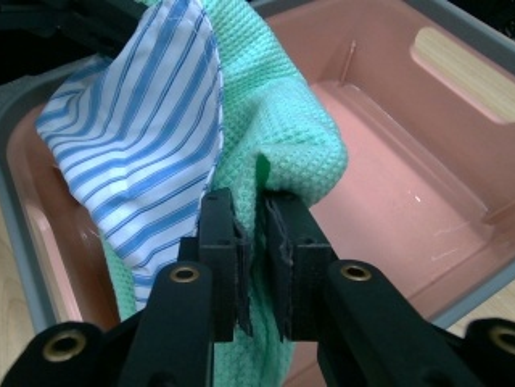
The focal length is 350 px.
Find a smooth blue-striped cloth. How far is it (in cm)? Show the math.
Position in the image: (129, 120)
Opposite edges: (76, 198), (221, 114)
Apparent size = √((221 − 76)² + (198 − 114)²) = 168 px
Physical size ≈ 5.6 cm
Distance = focal length × physical size / apparent size = 350 × 5.6 / 168 = 11.7 cm
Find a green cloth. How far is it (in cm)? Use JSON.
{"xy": [284, 153], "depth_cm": 9.1}
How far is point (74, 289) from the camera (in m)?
0.17
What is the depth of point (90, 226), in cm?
23.1
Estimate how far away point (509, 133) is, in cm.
20.3
